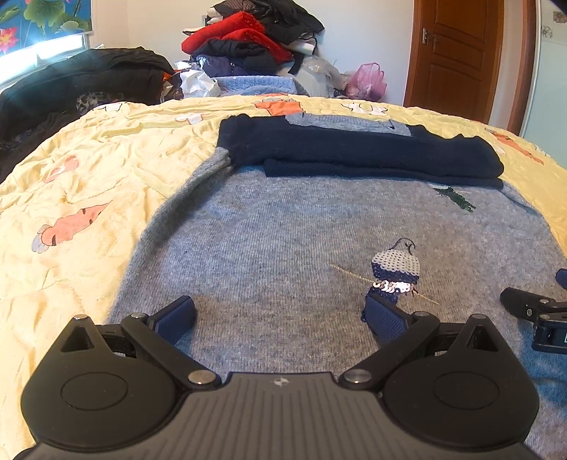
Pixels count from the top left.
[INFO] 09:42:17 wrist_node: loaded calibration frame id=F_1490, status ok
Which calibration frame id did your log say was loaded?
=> F_1490
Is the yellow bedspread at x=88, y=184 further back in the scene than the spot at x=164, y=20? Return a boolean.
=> false
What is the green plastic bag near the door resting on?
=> The plastic bag near the door is pink, not green, and it's resting on the bed.
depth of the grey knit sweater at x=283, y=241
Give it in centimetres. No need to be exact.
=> roughly 18 centimetres
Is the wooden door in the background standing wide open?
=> No, the wooden door looks closed.
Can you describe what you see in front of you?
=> A grey knit garment with a dark folded section at the top is laid out on a yellow patterned bed cover, with black gripper fingers in front, piles of clothes behind and a brown wooden door in the background.
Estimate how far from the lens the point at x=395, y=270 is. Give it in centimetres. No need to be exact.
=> roughly 16 centimetres
